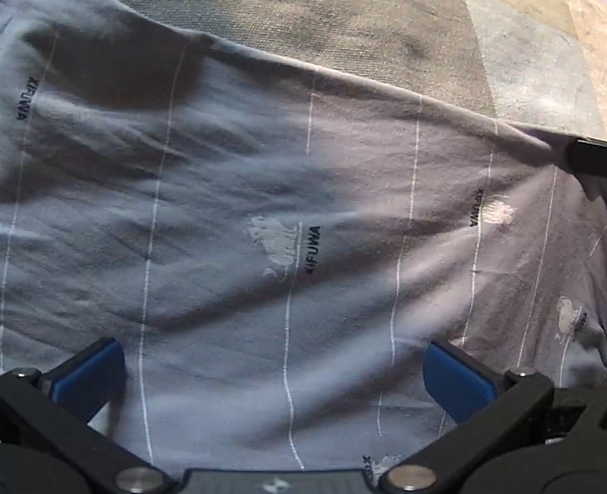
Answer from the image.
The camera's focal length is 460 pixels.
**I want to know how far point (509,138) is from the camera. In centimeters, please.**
24.8 centimeters

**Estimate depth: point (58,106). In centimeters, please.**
14.6 centimeters

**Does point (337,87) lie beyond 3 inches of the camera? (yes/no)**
yes

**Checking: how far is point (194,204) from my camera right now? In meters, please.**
0.168 meters

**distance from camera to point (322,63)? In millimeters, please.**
207 millimeters

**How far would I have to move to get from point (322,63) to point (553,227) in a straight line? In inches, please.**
6.7 inches

